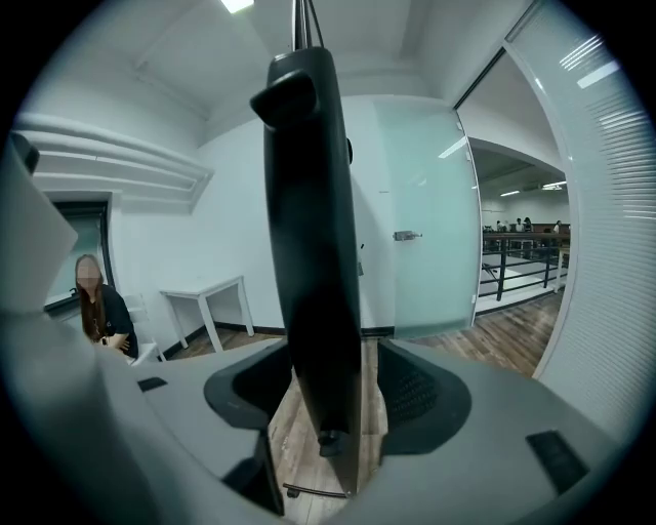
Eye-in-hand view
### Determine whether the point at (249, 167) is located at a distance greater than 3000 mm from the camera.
no

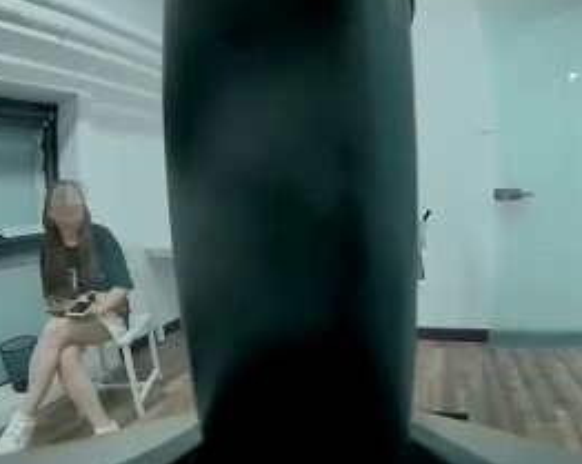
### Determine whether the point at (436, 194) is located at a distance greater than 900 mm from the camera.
yes

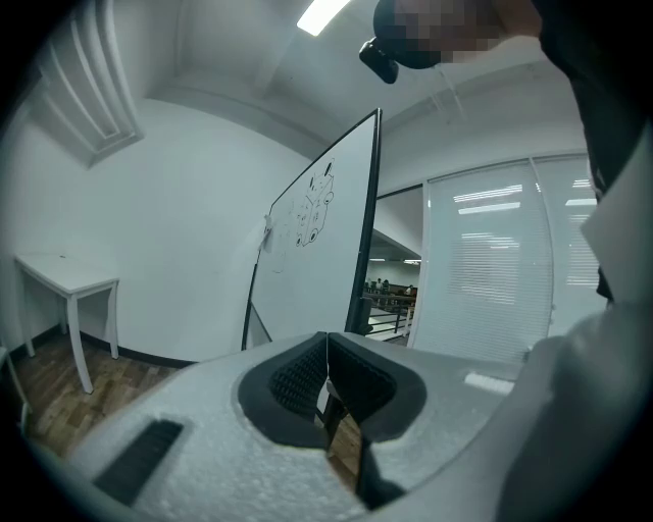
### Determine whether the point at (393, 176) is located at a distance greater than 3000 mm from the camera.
no

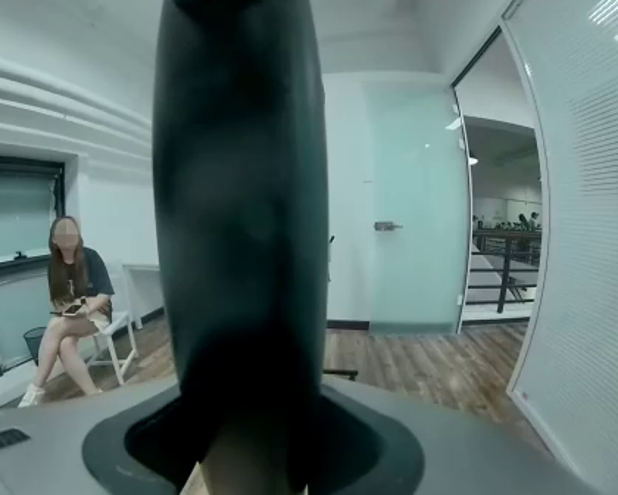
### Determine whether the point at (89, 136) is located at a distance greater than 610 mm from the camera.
yes

